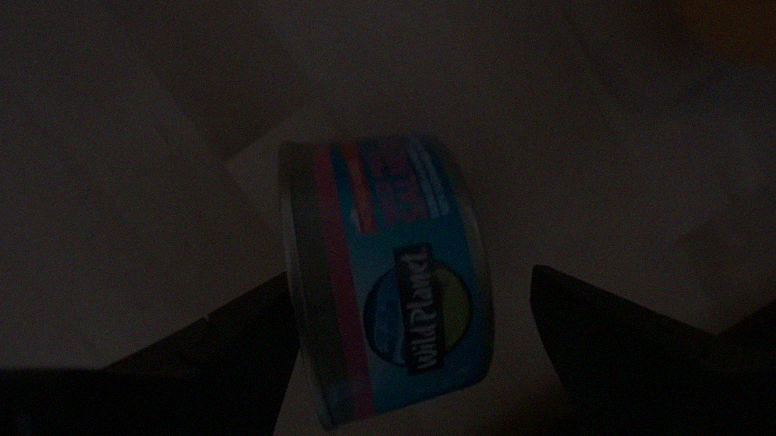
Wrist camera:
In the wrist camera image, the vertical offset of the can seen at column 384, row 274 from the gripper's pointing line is 0.6 inches up.
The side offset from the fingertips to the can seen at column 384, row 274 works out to 0.4 inches to the left.
